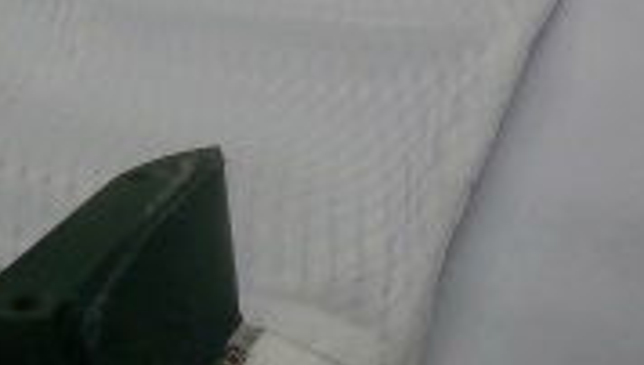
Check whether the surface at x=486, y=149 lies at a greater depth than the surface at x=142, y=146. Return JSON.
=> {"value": false}
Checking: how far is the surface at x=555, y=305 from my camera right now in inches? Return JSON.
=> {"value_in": 6}
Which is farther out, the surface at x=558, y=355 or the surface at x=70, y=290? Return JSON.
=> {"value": "surface at x=558, y=355"}
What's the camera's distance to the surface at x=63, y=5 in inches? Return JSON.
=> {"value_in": 11}
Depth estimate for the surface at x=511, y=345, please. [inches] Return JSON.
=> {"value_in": 6}
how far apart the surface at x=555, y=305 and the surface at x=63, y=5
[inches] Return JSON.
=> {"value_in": 8}
